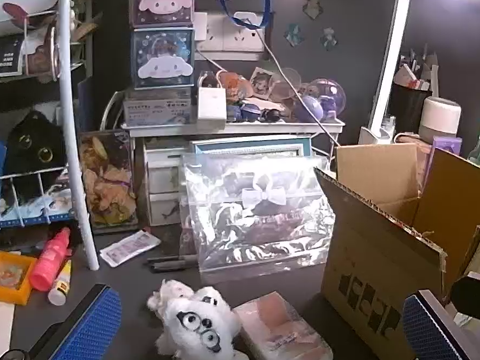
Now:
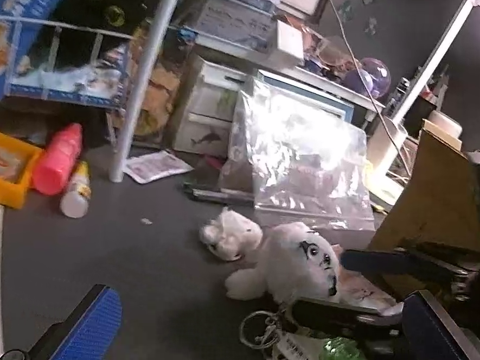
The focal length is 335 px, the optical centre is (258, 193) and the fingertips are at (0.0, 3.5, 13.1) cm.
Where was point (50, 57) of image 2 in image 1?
[15, 198]
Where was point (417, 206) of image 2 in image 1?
[348, 243]
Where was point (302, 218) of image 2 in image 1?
[259, 267]
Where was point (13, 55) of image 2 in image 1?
out of view
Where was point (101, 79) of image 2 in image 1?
[58, 199]
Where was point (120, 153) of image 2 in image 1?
[88, 248]
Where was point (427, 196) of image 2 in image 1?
[351, 231]
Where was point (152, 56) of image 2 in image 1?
[76, 178]
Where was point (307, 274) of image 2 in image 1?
[183, 339]
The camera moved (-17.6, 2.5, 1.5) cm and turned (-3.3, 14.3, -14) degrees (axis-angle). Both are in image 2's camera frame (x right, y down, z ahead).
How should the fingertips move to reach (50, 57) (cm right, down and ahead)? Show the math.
In image 1: (15, 198)
Lens distortion: too large to triangulate
Depth by eye ≈ 23.0 cm
Right of the camera ≈ -17.9 cm
Down from the camera ≈ -11.8 cm
Offset = (right, down, depth) - fingertips = (-17.9, -11.8, 23.0) - (0.0, 3.5, 13.1) = (-17.9, -15.3, 9.9) cm
Between the fingers? no
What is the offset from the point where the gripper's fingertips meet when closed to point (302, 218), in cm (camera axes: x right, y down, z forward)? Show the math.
In image 1: (259, 267)
Lens distortion: small
Without the rotation = (259, 267) rotated by (3.3, -14.3, 14) degrees = (159, 237)
Disparity in x = 159 - 302 = -143 px
Pixels from centre = 159 - 258 = -99 px
Depth = (focal length * move right - pixels from centre * move ahead) / disparity = (335 * (-17.6) - (-99) * 1.5) / (-143) = (-5896 - (-148.5)) / (-143) = -5747.5 / (-143) = 40.2 cm
Right of the camera = (x - centre x) * depth / focal length = (302 - 258) * 40.2 / 335 = 5.3 cm
Down from the camera = (y - centre y) * depth / focal length = (218 - 193) * 40.2 / 335 = 3.0 cm
Offset = (right, down, depth) - fingertips = (5.3, 3.0, 40.2) - (0.0, 3.5, 13.1) = (5.3, -0.5, 27.1) cm
Between the fingers? no
